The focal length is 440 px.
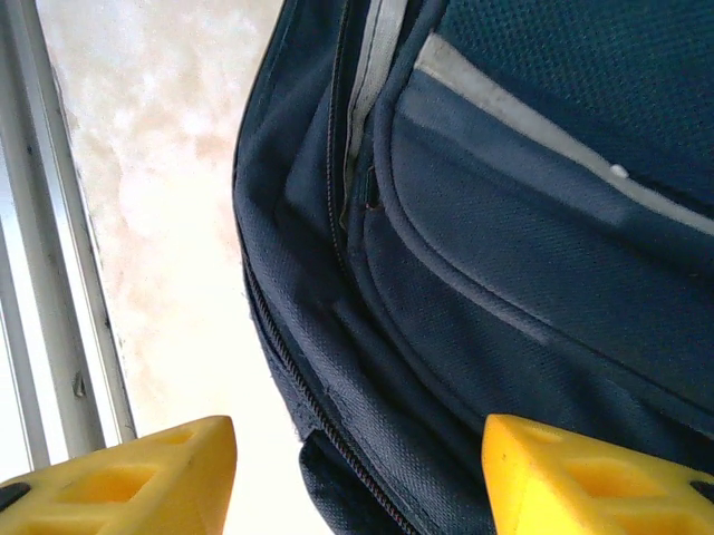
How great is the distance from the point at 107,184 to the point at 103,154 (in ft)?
0.05

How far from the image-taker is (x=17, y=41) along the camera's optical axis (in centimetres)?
22.0

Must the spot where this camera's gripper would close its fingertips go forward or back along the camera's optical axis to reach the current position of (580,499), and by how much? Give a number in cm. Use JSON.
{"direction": "back", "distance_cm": 3.3}

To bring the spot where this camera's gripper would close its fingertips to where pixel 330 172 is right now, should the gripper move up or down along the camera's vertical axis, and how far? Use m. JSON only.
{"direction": "up", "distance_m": 0.066}

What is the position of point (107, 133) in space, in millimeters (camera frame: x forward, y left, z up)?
(205, 118, 66)

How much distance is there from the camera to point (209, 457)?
77mm

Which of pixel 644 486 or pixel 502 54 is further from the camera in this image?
pixel 502 54

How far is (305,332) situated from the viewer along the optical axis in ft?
0.40

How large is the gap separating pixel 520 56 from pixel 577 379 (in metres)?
0.08

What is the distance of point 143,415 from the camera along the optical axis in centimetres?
18.7

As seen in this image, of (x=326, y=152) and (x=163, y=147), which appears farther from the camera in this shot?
(x=163, y=147)

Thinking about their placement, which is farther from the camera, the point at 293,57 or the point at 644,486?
the point at 293,57

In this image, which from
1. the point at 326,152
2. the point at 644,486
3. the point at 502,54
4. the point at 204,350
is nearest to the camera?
the point at 644,486

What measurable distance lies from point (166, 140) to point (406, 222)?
0.446 feet

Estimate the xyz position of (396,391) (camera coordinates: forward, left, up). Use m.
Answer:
(0.120, -0.011, -0.033)

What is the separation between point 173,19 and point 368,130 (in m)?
0.14

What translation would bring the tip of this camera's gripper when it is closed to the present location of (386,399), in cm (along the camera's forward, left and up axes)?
(2.4, -0.7, 0.1)

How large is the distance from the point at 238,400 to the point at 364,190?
0.11 m

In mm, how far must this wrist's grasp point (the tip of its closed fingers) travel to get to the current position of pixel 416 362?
36

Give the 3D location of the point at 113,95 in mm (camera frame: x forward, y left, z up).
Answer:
(207, 116, 85)

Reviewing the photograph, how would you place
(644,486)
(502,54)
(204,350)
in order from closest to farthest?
(644,486) → (502,54) → (204,350)

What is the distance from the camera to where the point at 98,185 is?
20.2 centimetres

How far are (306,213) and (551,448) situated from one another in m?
0.09

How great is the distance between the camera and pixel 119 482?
0.07 m

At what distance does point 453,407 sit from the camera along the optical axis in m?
0.12

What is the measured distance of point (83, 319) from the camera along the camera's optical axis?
19.8 cm

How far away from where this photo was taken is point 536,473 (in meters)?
0.07
